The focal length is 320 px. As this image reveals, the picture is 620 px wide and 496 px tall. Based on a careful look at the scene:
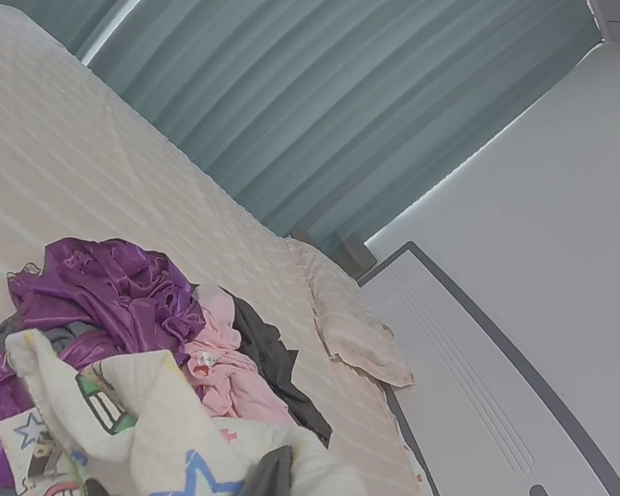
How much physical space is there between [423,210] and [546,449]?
51.27 inches

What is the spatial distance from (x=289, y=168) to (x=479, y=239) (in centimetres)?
98.3

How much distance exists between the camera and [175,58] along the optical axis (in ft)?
4.290

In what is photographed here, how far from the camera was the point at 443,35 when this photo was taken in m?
1.443

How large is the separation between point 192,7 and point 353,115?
0.927m

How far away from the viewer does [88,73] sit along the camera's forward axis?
0.911 meters

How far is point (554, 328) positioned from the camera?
831 millimetres

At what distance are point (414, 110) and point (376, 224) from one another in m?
0.674

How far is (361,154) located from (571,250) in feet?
3.583

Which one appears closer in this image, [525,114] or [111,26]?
[111,26]

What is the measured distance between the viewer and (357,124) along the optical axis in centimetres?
160.6

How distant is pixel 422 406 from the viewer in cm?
92.8

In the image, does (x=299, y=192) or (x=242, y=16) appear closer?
(x=242, y=16)

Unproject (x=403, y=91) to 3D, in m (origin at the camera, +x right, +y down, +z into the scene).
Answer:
(0.484, -0.817, 1.555)

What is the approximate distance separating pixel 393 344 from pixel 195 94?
139.9 cm

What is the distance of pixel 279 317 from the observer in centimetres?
79.4

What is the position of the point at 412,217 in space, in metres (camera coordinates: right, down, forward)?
(0.565, -0.173, 1.725)

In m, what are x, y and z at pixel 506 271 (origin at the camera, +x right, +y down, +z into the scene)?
(0.744, 0.071, 1.100)

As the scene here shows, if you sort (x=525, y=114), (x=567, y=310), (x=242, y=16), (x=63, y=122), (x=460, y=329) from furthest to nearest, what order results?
1. (x=525, y=114)
2. (x=242, y=16)
3. (x=460, y=329)
4. (x=567, y=310)
5. (x=63, y=122)

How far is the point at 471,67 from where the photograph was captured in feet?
5.018

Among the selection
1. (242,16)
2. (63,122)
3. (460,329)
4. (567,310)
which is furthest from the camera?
(242,16)

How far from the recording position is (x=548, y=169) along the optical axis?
4.154 feet

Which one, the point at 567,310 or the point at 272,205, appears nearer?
the point at 567,310
